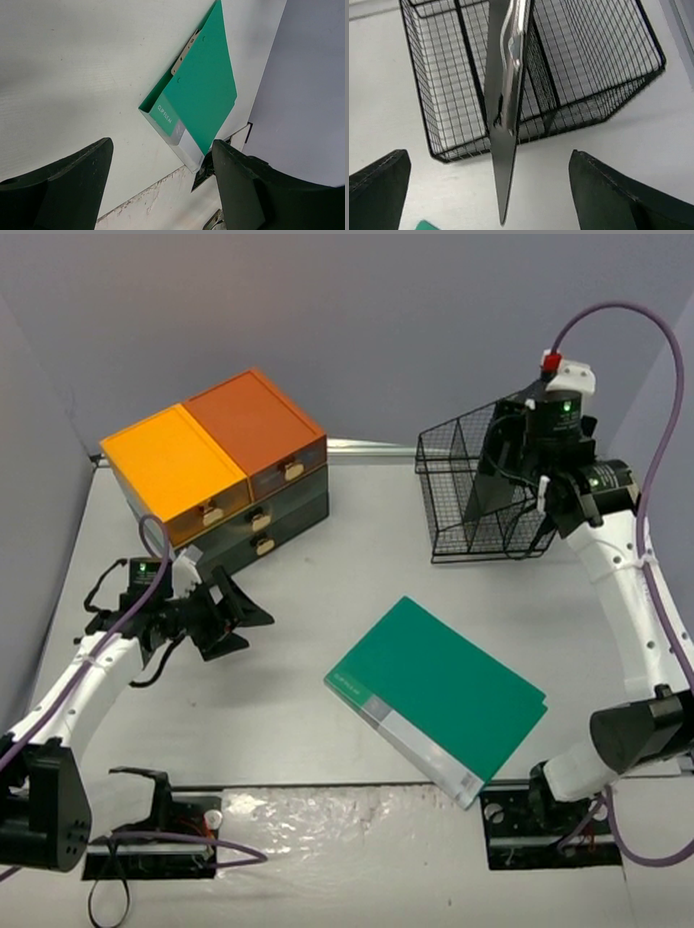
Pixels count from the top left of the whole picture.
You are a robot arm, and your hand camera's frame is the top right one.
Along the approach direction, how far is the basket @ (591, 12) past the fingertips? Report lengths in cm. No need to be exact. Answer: 38 centimeters.
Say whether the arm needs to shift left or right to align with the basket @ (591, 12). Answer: Right.
